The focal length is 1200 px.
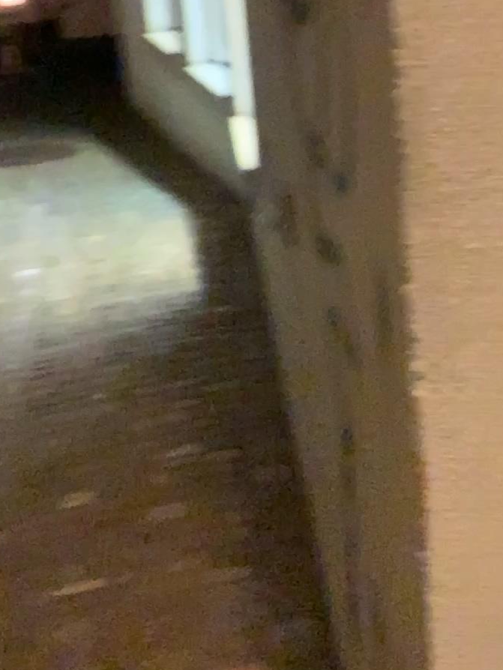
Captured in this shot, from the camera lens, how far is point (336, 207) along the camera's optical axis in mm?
1067

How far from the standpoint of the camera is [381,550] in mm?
996

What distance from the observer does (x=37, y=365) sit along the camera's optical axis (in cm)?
379

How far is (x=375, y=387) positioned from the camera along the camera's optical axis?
0.94 metres

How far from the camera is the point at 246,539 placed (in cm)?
254

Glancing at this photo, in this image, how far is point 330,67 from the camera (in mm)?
1015

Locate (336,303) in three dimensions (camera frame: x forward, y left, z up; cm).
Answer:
(116, -8, 3)

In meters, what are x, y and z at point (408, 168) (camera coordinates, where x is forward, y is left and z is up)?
(0.86, -0.11, 0.12)

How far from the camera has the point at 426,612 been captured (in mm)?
1011

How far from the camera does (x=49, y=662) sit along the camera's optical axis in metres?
2.22

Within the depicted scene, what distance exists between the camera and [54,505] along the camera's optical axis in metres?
2.84
